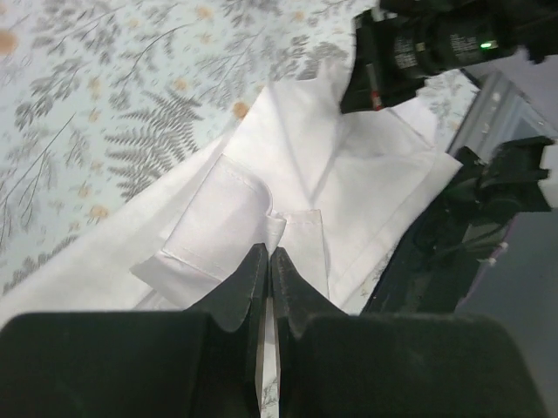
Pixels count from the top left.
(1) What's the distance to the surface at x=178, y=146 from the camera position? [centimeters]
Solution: 40.5cm.
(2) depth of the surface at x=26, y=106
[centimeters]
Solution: 36.4cm.
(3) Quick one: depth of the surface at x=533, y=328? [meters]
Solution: 0.522m.
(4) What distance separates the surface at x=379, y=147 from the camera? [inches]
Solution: 19.4in.
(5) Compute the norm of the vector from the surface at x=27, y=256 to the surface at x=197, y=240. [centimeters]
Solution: 27.5cm.
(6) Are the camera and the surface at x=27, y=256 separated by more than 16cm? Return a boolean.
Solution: True
